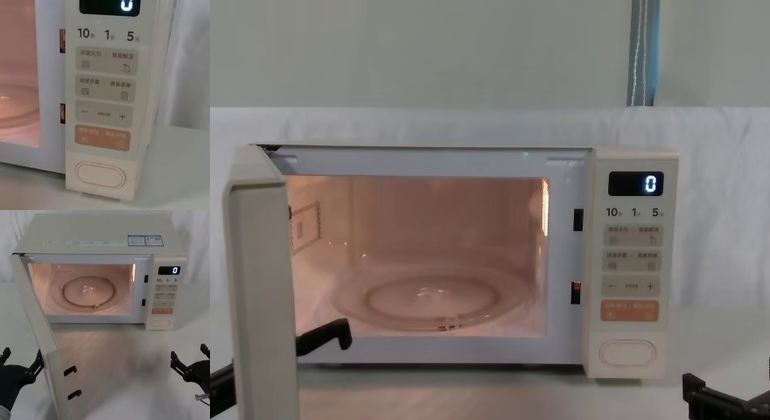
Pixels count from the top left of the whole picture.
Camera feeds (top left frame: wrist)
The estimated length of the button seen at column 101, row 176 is 5.7 cm.
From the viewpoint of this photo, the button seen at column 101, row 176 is 34.0 cm away.
